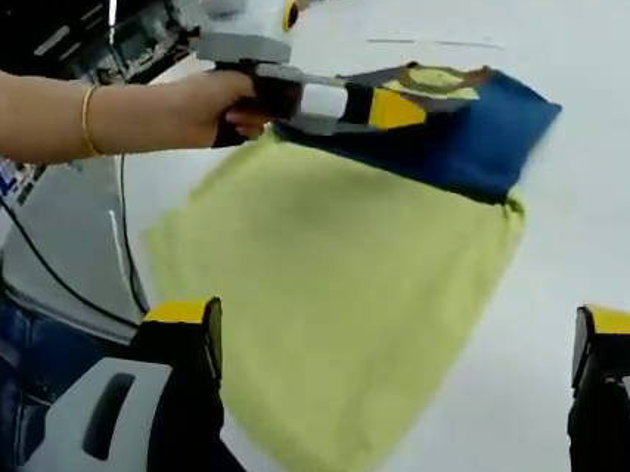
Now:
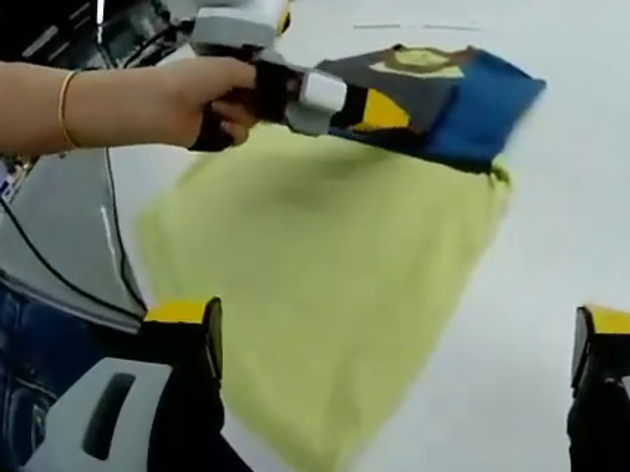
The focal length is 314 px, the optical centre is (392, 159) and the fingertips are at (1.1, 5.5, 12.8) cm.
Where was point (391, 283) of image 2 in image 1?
[404, 310]
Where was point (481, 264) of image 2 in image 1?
[495, 295]
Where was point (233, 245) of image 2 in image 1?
[245, 263]
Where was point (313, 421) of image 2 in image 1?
[323, 438]
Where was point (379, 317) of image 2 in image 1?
[392, 343]
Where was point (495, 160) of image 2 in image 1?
[510, 191]
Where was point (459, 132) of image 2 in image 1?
[474, 158]
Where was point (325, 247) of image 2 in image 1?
[337, 270]
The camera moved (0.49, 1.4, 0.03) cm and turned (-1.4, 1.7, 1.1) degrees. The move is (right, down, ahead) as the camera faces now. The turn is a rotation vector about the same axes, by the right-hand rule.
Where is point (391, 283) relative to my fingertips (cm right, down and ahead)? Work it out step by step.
In image 1: (404, 310)
Lens distortion: too large to triangulate
Depth by eye ≈ 18.2 cm
Right of the camera ≈ 0.0 cm
Down from the camera ≈ 7.7 cm
From the fingertips = (right, down, depth) − fingertips = (0.0, 7.7, 18.2) − (1.1, 5.5, 12.8) = (-1.1, 2.2, 5.4) cm
Would closing now pinch that exact spot? no
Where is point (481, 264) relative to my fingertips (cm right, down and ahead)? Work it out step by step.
In image 1: (495, 295)
Lens distortion: too large to triangulate
Depth by eye ≈ 17.7 cm
Right of the camera ≈ 5.4 cm
Down from the camera ≈ 6.4 cm
From the fingertips = (right, down, depth) − fingertips = (5.4, 6.4, 17.7) − (1.1, 5.5, 12.8) = (4.3, 0.9, 4.9) cm
Would closing now pinch that exact spot? no
